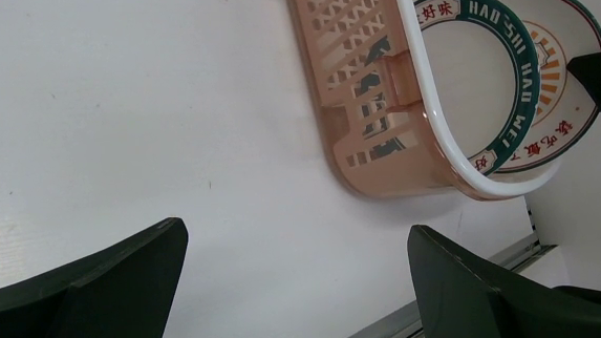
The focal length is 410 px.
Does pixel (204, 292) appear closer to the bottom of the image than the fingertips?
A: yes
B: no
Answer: A
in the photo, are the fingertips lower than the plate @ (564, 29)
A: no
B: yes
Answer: B
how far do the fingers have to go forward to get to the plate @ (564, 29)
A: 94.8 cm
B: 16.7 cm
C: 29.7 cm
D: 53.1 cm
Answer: C
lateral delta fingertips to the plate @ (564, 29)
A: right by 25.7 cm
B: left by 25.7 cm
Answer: A
